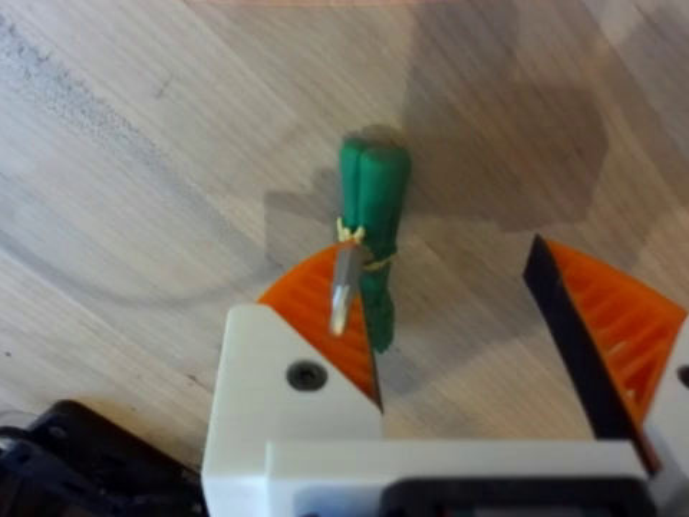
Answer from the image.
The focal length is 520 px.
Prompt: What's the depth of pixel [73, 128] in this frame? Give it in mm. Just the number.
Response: 193

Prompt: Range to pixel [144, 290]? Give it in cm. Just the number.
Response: 22.7

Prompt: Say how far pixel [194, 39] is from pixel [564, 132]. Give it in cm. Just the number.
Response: 13.4

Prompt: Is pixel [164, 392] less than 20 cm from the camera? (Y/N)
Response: N

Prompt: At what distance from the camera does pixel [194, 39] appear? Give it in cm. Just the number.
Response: 17.7

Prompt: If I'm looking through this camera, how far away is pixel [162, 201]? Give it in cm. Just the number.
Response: 20.7

